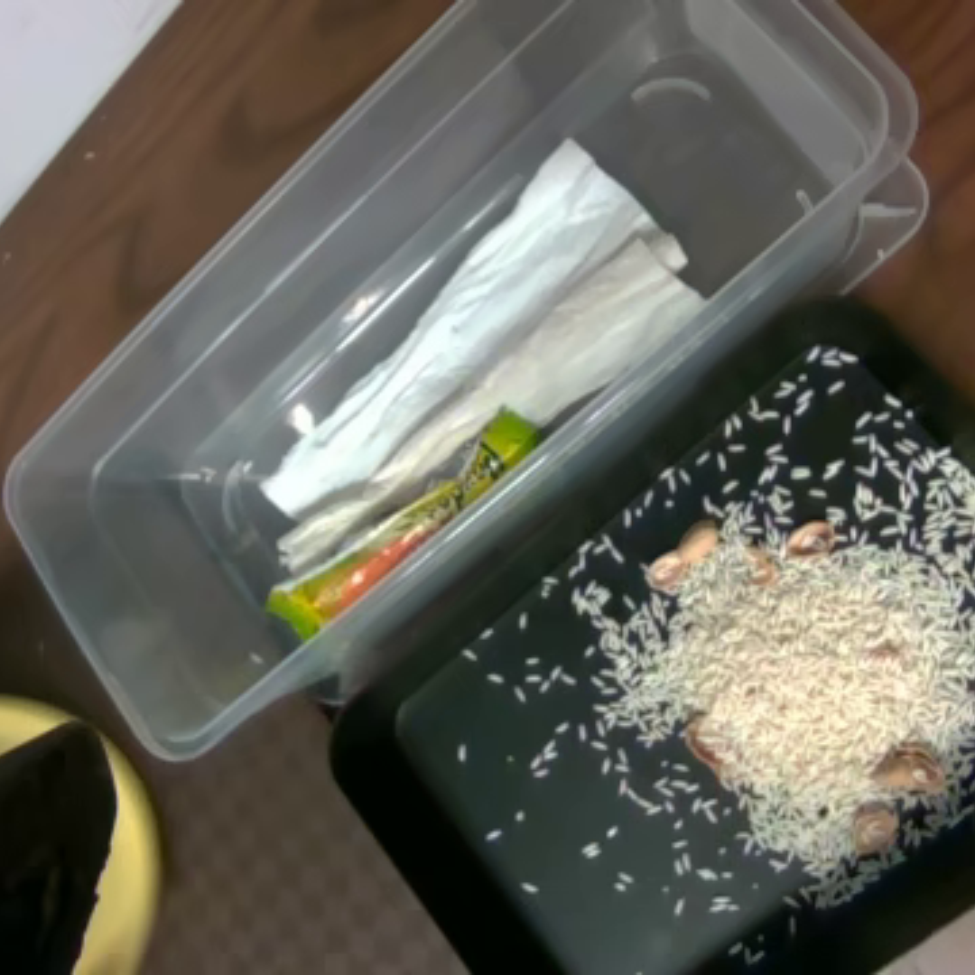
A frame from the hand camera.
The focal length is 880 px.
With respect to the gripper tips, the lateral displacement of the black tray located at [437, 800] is 43 mm left.
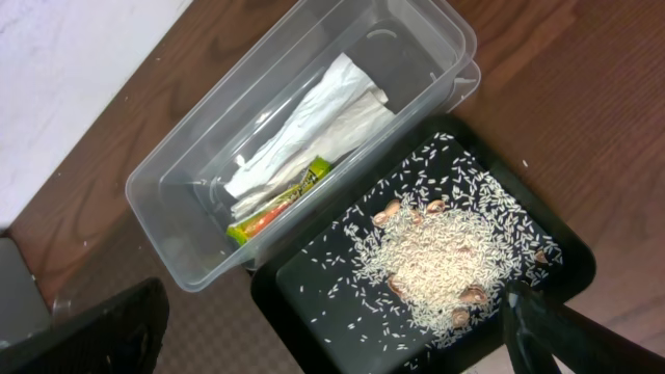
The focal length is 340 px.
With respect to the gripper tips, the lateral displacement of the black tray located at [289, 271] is 46 mm left.
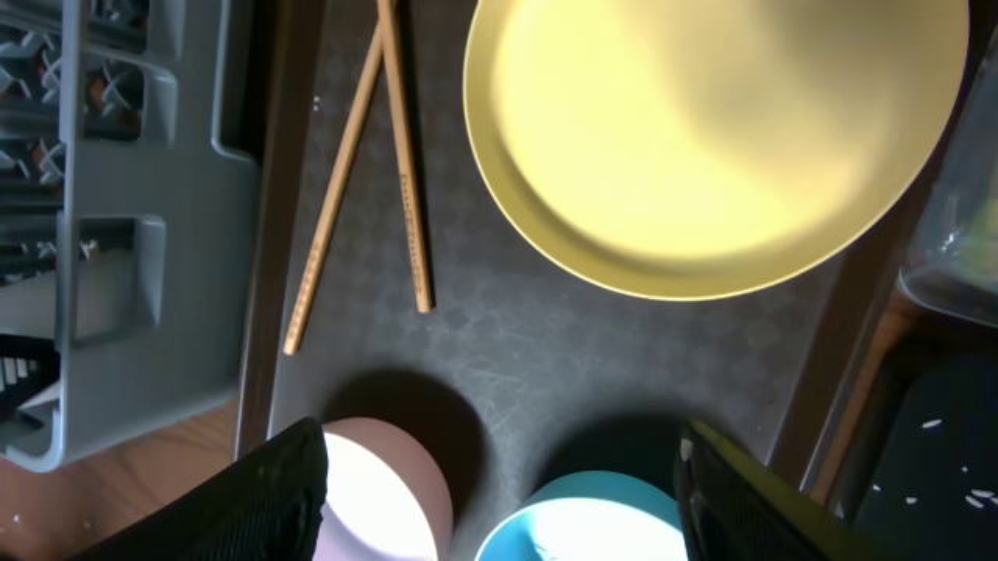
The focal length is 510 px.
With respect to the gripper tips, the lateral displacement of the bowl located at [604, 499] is 47 mm right.
